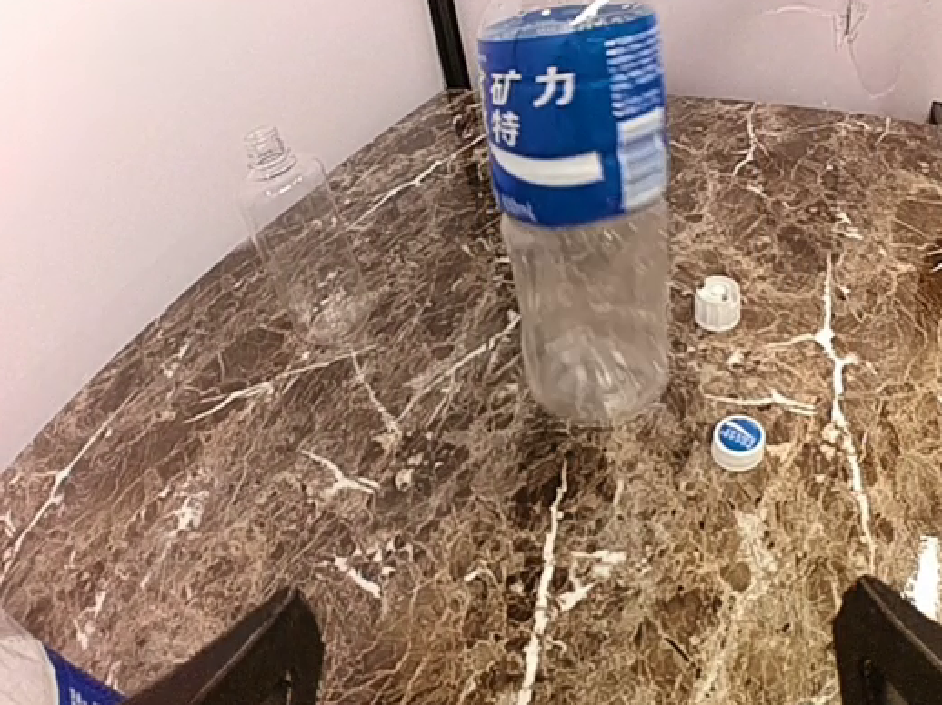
Input: In the camera image, which way does the gripper travel when it goes straight from the bottle seen at (570,42) over to the white cap seen at (719,293): left or right?
Output: Right
Input: If a bug swapped left and right in a detector, which object would it wrongly call the left one, the bottle seen at (570,42) or the white cap seen at (719,293)?
Output: The white cap
Input: Which is nearer to bumping into the bottom border of the picture: the white cap seen at (719,293) or the bottle seen at (570,42)?
Output: The white cap
Input: Would the bottle seen at (570,42) need a longer hook than the white cap seen at (719,293) to pull it in to the camera?
Output: No
Input: Suppose one were moved onto the camera's line of sight to the other, both keeping their distances. Which of the bottle seen at (570,42) or the white cap seen at (719,293) would do the blocking?
Output: The bottle
